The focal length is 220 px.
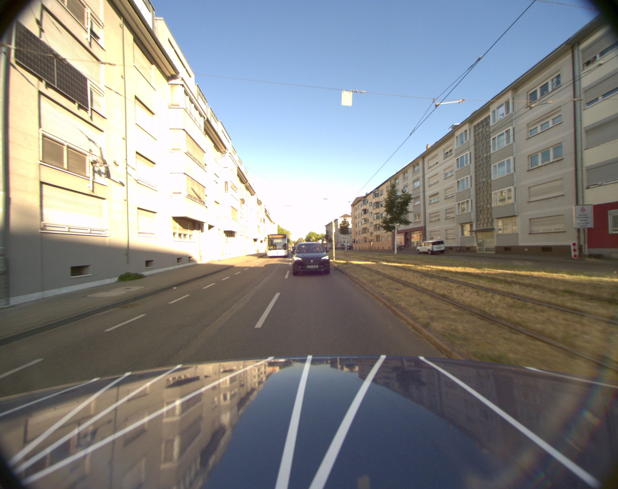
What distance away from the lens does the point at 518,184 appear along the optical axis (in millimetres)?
19816

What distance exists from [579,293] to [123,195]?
52.3ft

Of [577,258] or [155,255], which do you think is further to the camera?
[577,258]

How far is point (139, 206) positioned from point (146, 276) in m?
3.49

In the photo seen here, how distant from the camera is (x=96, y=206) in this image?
8377 millimetres

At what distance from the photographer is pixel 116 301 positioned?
21.5ft

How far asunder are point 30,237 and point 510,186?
30.5 m

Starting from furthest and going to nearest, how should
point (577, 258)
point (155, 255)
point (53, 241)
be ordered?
point (577, 258) → point (155, 255) → point (53, 241)

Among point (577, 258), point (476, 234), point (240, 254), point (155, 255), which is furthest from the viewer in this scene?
point (240, 254)

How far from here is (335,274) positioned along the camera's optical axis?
11043 millimetres

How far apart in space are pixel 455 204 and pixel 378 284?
27.0 meters

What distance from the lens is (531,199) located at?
61.7 feet

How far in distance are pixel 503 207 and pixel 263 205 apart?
1723 inches

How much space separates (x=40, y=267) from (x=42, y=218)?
1477 millimetres

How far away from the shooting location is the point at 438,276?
8517mm

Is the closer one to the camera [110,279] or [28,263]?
[28,263]

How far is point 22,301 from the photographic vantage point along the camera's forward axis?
5.91 m

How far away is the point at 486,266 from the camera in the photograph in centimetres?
1081

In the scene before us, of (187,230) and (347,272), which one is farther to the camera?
(187,230)

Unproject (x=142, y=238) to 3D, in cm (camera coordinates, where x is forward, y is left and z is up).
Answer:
(1071, 827, 42)

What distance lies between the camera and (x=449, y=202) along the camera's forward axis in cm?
2905

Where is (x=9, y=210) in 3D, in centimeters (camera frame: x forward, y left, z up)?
(569, 788, 94)

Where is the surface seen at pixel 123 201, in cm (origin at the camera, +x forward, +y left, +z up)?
(945, 813, 196)
